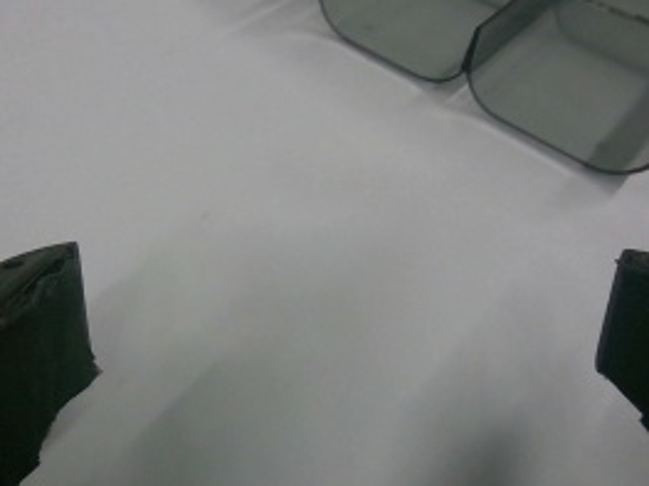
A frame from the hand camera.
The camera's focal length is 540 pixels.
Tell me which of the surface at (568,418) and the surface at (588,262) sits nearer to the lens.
The surface at (568,418)

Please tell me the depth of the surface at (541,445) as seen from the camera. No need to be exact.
115 mm

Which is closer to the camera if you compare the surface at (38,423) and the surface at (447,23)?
The surface at (38,423)

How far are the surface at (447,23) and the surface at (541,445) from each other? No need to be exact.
147 mm

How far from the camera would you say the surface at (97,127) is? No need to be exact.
162 mm

